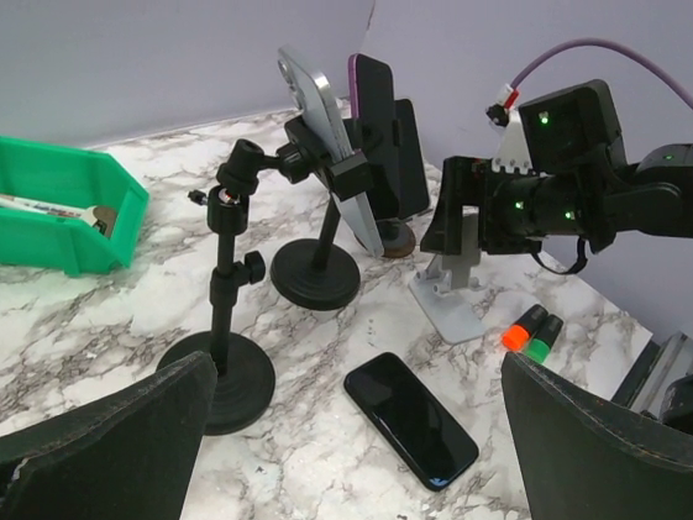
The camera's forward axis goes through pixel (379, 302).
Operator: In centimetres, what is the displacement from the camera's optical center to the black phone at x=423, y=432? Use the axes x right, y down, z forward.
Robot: (4.4, 13.3, 49.3)
